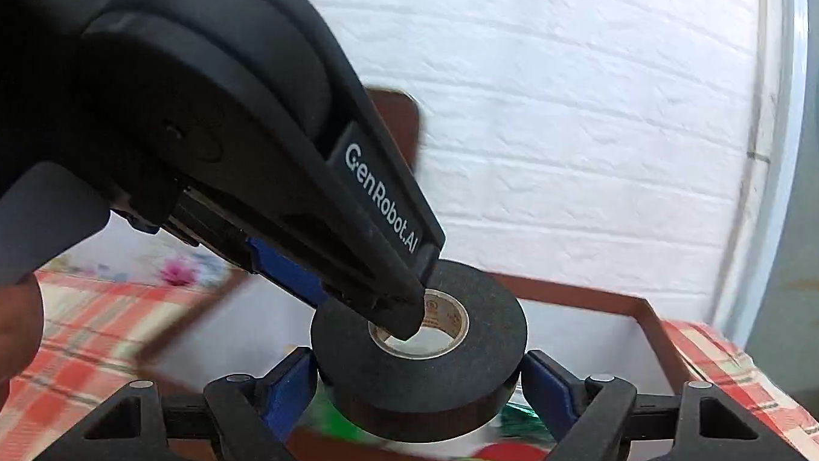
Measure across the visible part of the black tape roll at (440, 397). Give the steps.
Physical span ≈ 6.4 cm
Edges: (327, 389), (525, 322)
Span in pixels = sqrt((525 - 327)^2 + (389 - 322)^2) = 209 px
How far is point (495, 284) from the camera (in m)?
0.150
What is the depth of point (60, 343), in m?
0.308
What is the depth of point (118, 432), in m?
0.070
